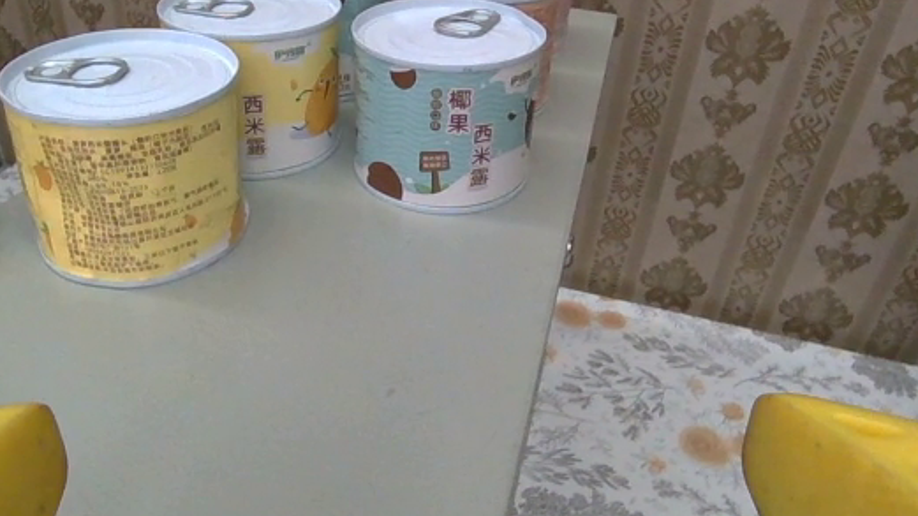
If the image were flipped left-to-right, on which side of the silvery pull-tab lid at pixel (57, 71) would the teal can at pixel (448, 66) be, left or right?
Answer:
left
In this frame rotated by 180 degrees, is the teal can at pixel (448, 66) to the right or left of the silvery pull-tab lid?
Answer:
left
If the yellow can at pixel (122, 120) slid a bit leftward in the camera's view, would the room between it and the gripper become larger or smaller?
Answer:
larger
